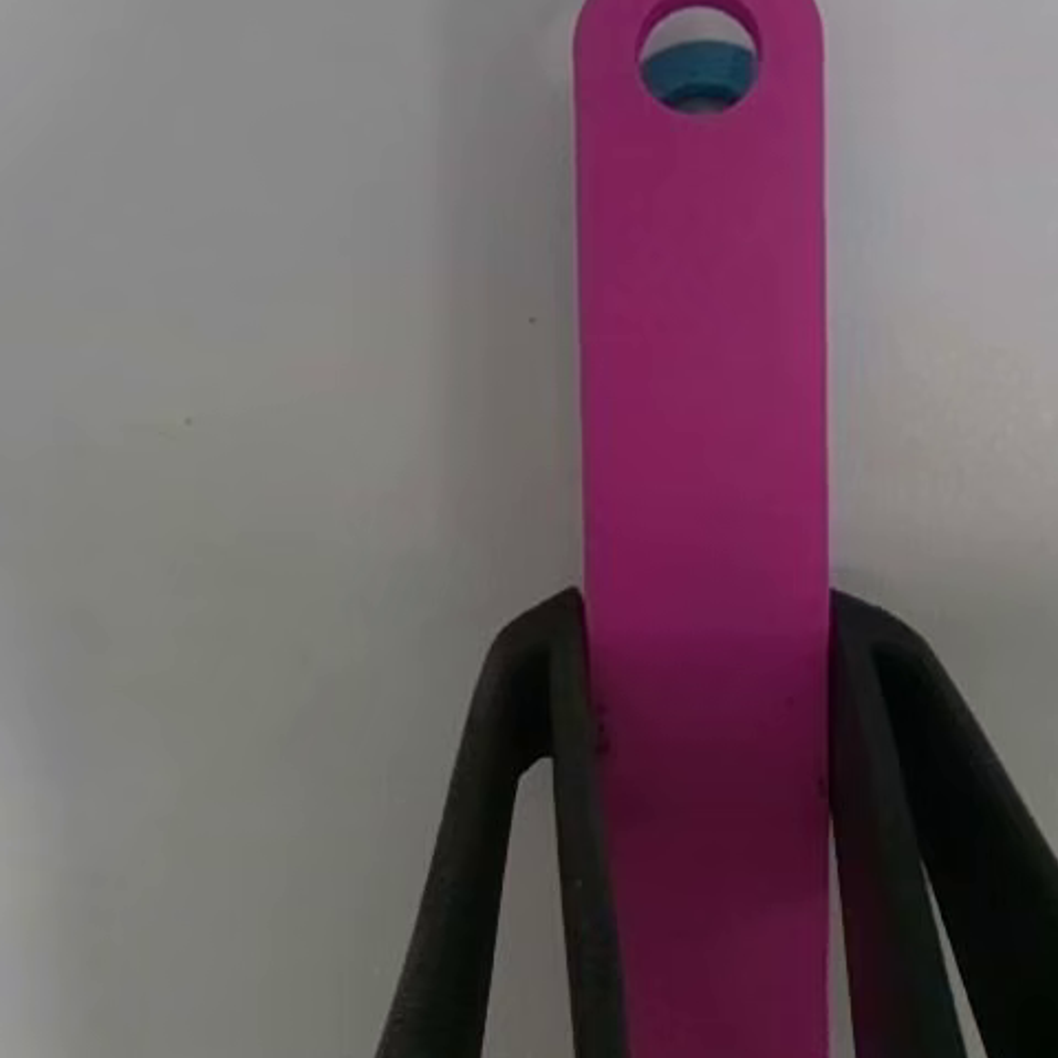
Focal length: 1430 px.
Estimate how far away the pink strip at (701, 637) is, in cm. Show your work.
True size ≈ 2.0 cm
Edges: (588, 639), (826, 635)
Size in pixels = √((826 − 588)² + (639 − 635)²) = 238 px
Depth = focal length × true size ÷ size in pixels = 1430 × 2.0 ÷ 238 = 12.0 cm
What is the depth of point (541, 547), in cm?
13.8
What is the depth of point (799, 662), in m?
0.12
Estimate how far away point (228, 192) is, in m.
0.14
